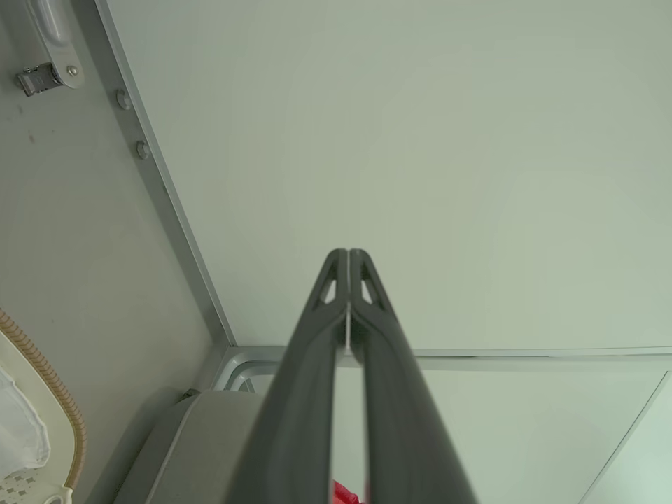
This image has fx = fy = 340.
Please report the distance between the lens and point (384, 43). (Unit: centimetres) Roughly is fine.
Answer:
approximately 50 cm
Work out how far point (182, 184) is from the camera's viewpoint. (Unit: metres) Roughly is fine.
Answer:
approximately 0.68 m
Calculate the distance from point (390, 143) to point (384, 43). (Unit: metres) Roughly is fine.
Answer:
approximately 0.15 m
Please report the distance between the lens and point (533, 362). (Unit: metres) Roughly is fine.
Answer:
approximately 0.84 m
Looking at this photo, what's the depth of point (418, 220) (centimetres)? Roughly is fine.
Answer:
approximately 67 cm
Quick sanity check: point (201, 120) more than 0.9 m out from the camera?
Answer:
no
